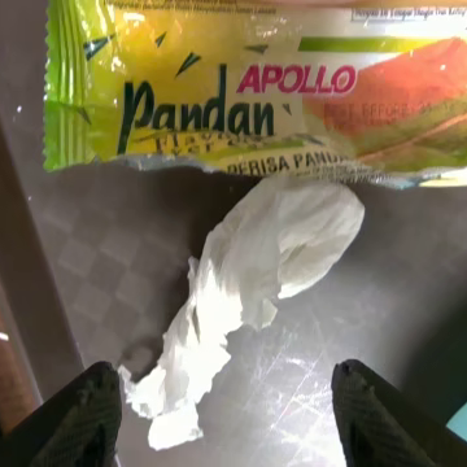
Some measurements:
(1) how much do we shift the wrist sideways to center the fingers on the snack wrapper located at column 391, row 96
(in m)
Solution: right 0.046
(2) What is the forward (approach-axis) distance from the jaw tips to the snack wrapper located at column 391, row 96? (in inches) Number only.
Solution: 1.9
